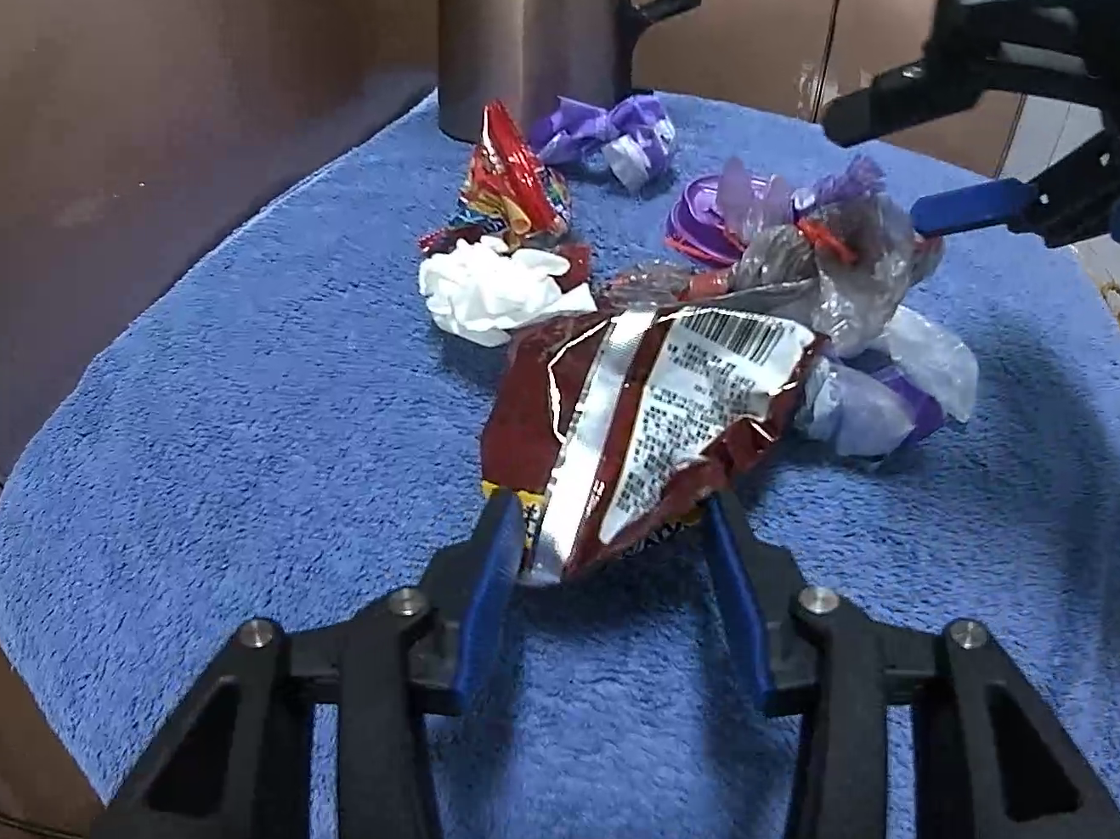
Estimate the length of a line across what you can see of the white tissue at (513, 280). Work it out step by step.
True size ≈ 5.6 cm
Edge pixels: (429, 313), (567, 259)
Size in pixels = √((567 − 429)² + (313 − 259)²) = 148 px
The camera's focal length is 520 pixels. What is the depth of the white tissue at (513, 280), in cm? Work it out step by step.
Depth = focal length × true size ÷ size in pixels = 520 × 5.6 ÷ 148 = 19.7 cm
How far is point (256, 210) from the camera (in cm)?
29.4
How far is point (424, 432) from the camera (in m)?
0.173
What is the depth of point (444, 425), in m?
0.176
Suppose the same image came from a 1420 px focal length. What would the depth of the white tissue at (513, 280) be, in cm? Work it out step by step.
Depth = focal length × true size ÷ size in pixels = 1420 × 5.6 ÷ 148 = 53.7 cm
